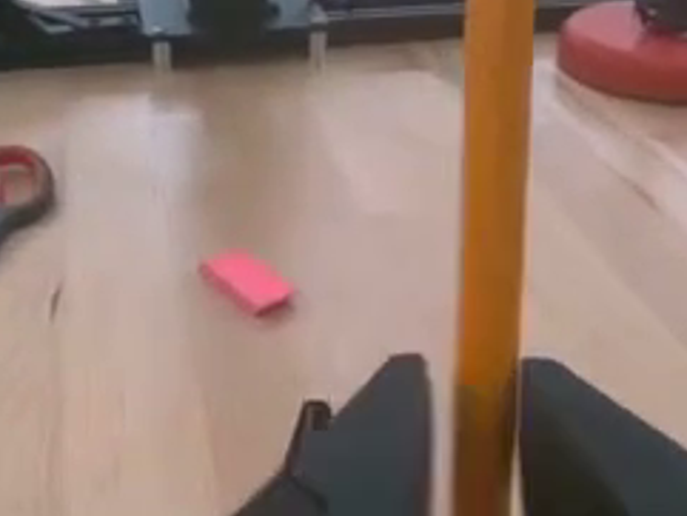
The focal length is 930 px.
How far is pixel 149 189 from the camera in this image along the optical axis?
1.568 feet

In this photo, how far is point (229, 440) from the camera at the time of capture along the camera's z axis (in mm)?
318

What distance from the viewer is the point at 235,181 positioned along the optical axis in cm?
48.4

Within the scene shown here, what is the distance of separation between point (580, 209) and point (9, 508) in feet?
0.973

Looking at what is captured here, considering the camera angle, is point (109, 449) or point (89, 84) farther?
point (89, 84)

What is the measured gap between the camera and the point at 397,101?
579 millimetres

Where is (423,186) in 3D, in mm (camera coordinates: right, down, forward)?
(42, -37, 481)

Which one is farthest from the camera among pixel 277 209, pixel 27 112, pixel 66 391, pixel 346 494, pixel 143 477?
pixel 27 112

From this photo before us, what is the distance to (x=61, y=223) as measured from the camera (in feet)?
1.463

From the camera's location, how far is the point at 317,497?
69 mm

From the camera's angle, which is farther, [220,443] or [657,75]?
[657,75]

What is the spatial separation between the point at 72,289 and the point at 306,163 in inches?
6.08

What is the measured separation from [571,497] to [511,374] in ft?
0.062

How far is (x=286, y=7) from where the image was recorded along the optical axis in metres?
0.660

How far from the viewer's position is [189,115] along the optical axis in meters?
0.560

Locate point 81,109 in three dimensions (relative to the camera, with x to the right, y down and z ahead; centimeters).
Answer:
(-15.8, -9.0, 56.8)

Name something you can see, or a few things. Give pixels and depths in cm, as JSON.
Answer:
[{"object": "orange pencil", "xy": [488, 86], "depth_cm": 9.0}]

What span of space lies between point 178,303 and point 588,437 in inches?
12.65
